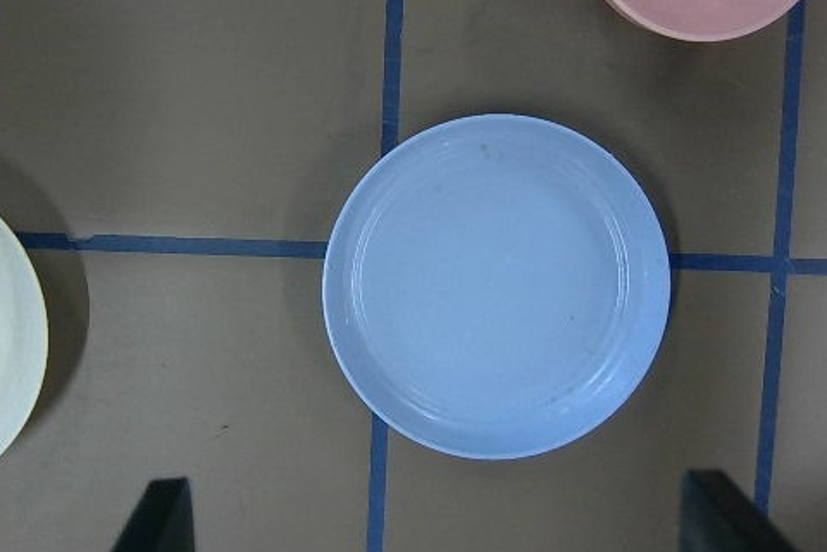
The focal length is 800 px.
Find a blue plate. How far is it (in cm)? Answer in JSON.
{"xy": [497, 282], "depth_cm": 47.9}
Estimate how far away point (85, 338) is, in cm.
48.0
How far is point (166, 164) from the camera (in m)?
0.475
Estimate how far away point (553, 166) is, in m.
0.471
